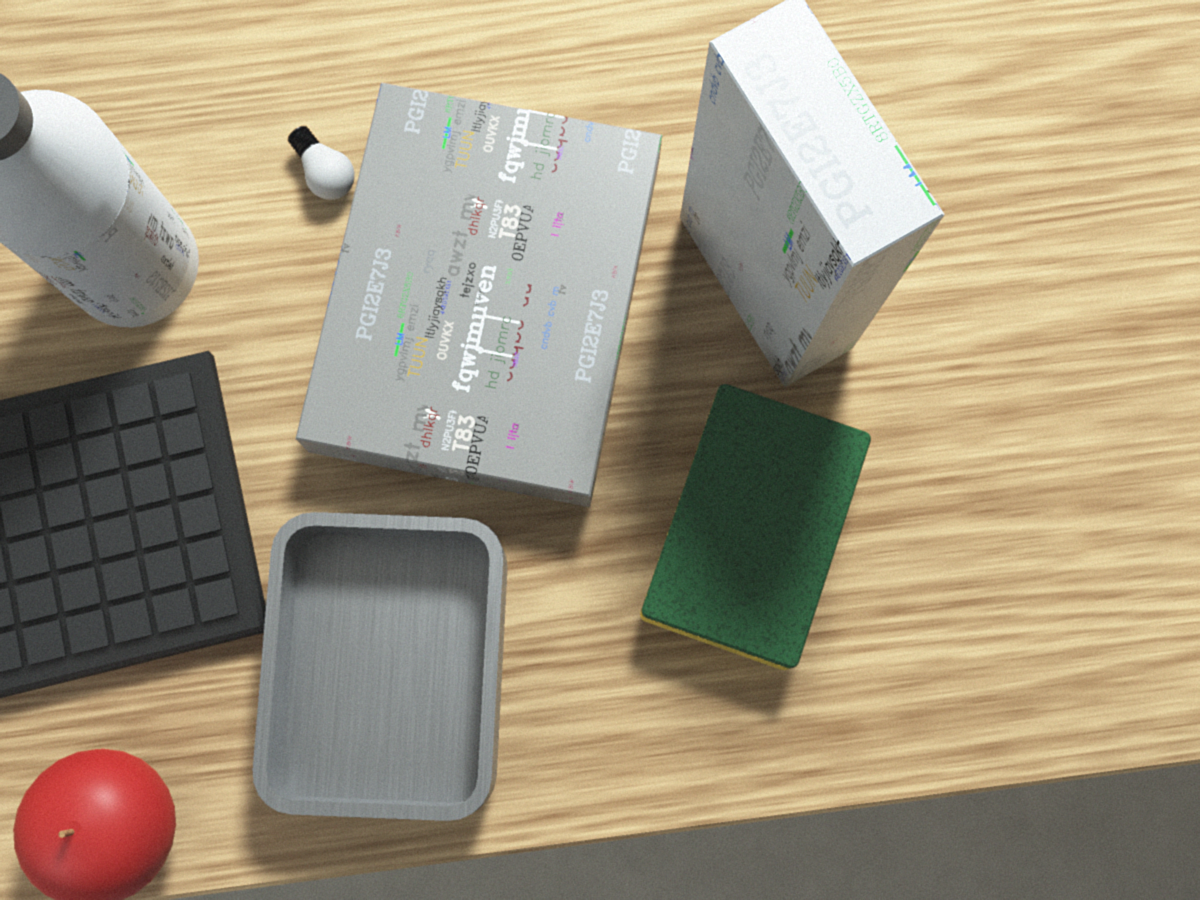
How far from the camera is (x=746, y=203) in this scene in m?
0.567

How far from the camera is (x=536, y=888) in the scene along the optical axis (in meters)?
1.361

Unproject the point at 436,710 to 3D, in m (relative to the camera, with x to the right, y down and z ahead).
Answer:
(-0.072, 0.115, 0.636)

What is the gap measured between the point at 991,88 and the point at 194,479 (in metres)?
0.416

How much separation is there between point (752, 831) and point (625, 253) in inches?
34.06

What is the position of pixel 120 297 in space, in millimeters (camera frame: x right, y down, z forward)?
(-209, -66, 630)

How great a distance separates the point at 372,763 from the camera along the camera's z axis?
24.87 inches

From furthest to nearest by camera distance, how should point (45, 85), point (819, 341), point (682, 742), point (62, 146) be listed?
1. point (45, 85)
2. point (682, 742)
3. point (819, 341)
4. point (62, 146)

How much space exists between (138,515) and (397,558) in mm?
115

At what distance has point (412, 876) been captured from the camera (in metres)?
1.363

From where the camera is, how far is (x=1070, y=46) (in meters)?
0.699

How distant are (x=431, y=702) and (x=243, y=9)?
13.59 inches

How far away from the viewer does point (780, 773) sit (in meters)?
0.635

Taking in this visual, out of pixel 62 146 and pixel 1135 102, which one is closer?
pixel 62 146

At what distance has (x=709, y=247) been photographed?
659 millimetres

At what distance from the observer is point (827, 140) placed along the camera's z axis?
49.9 centimetres

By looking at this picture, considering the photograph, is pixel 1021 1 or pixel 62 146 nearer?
pixel 62 146
